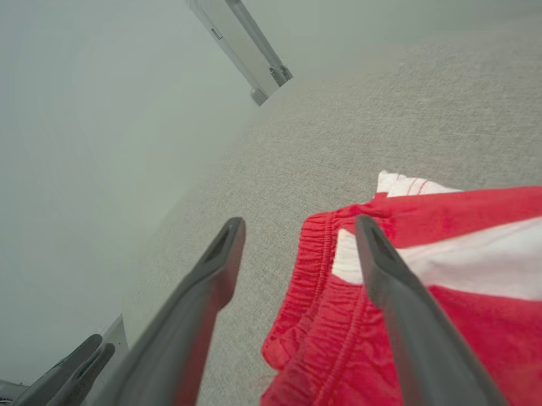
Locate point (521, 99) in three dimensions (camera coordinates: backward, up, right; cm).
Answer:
(-15.1, 6.2, 14.8)

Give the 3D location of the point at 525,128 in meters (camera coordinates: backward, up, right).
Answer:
(-0.139, 0.041, 0.139)

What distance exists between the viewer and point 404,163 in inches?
7.11

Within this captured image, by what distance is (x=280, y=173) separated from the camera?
28.5cm

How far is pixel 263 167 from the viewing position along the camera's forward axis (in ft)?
1.05

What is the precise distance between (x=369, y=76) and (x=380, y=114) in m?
0.08

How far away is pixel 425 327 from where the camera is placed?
2.46 inches

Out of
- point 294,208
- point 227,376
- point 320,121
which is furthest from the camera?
point 320,121

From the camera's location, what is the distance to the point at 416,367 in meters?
0.06

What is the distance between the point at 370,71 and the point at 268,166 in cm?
15.2

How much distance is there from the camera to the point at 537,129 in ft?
0.44

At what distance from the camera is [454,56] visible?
0.710 feet

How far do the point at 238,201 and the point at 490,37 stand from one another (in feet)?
0.88

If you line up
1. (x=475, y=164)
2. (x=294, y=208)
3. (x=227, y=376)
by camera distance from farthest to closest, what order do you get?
(x=294, y=208) > (x=227, y=376) > (x=475, y=164)

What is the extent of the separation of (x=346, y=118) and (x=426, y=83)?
7.4cm

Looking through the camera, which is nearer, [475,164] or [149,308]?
[475,164]

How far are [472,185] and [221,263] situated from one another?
0.14 meters

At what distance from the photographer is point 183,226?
0.38 meters

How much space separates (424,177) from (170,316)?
15.7 centimetres

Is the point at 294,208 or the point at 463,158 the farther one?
the point at 294,208

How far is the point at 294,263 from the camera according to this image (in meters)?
0.19

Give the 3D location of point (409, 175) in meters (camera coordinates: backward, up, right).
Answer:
(-0.172, 0.018, 0.088)

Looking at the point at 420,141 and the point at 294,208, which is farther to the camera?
the point at 294,208
